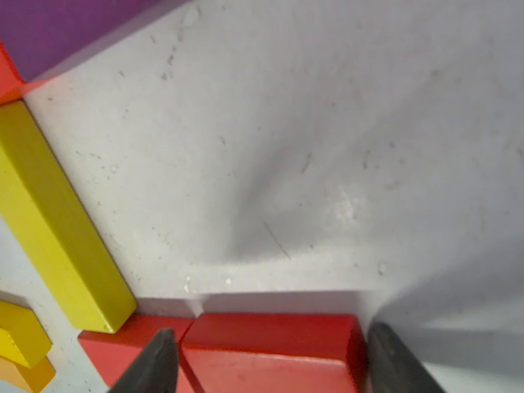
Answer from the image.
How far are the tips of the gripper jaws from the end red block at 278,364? Close to 0.6 centimetres.
